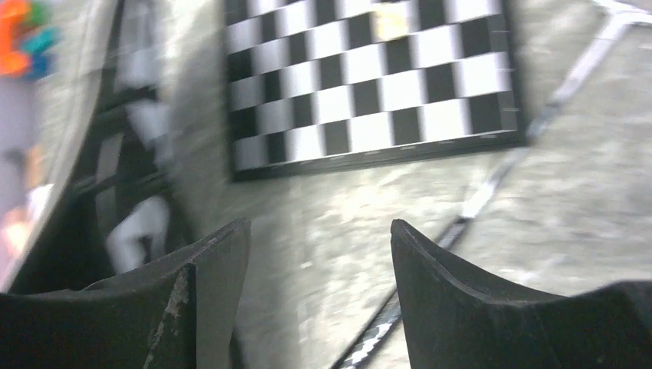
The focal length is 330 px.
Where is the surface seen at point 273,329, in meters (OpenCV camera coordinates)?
(-0.069, 0.172, 0.390)

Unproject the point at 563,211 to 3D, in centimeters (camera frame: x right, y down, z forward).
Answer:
(20.1, 2.4, 28.8)

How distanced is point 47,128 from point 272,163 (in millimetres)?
478

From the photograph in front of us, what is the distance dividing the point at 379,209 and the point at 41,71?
0.643 meters

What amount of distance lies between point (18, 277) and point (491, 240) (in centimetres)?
36.8

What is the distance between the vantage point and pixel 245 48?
15.59 inches

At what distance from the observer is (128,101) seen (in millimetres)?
241

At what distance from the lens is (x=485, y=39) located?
29.8cm

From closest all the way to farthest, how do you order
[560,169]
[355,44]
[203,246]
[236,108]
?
[203,246] < [560,169] < [355,44] < [236,108]

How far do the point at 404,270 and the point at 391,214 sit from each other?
22.9 cm

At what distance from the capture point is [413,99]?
0.320 metres

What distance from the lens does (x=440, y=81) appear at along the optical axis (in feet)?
1.020

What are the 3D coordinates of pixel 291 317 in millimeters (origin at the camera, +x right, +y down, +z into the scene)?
(-46, 154, 381)

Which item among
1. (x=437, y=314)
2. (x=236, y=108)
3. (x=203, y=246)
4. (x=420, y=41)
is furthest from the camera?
(x=236, y=108)

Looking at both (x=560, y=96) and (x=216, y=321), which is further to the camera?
(x=560, y=96)

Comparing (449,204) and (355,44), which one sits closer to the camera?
(449,204)

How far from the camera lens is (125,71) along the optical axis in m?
0.234

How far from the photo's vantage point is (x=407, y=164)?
34.0 centimetres

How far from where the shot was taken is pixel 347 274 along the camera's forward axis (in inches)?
14.13

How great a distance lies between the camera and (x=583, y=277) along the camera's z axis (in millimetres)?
280

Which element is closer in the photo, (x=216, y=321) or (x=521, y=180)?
(x=216, y=321)

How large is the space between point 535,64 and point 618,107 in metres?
0.075

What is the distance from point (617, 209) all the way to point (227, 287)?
1.036 feet
